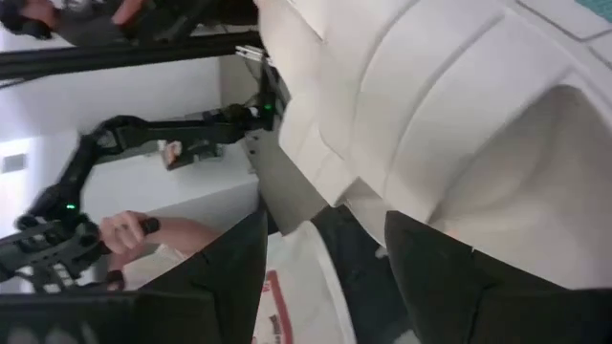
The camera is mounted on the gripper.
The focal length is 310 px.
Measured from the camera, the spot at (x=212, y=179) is 368.7 centimetres away.
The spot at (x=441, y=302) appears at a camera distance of 7.3 centimetres.
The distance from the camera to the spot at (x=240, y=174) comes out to 382.4 centimetres.
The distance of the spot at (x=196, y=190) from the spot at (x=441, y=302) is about 371.9 centimetres.
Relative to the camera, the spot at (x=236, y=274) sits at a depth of 7.0 centimetres.
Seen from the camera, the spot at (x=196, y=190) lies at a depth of 356.3 centimetres.
